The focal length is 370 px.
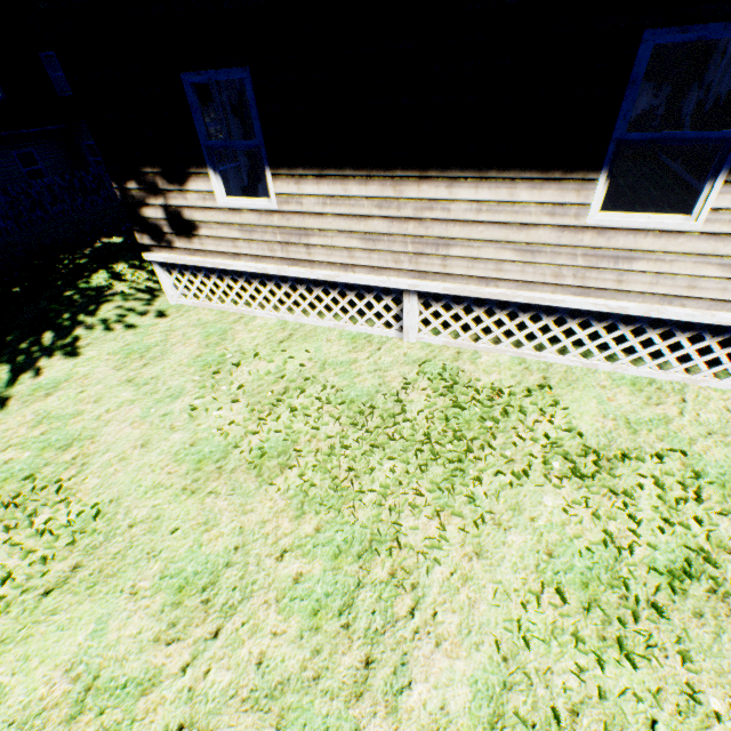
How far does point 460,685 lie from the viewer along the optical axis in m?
2.58

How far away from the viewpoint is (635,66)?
126 inches

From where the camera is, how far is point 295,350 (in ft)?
19.4

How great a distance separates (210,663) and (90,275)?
932 cm

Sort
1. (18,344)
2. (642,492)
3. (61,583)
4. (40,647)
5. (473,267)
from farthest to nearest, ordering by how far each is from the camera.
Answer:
(18,344)
(473,267)
(642,492)
(61,583)
(40,647)

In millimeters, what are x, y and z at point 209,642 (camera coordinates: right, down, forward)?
(-1223, 2173, 2867)

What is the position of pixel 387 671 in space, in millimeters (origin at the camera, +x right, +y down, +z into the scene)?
(162, 2229, 2666)

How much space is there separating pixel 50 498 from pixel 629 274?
6.95 m

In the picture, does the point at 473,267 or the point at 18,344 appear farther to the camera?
the point at 18,344

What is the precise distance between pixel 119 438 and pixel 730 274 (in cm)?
728

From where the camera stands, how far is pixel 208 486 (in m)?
3.99

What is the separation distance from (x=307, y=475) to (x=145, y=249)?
5513mm

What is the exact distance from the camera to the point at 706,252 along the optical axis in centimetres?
384

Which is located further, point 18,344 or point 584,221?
point 18,344

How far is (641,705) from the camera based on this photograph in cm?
245

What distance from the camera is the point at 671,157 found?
9859 millimetres

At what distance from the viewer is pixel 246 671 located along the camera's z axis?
8.91ft

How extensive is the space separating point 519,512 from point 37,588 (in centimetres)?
447

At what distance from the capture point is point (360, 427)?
4523mm

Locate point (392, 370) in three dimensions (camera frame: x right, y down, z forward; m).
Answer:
(0.39, 0.08, 5.36)

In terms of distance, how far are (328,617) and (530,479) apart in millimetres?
2363

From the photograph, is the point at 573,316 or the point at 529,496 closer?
the point at 529,496

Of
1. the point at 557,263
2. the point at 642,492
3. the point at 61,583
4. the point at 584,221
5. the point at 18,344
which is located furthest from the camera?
the point at 18,344
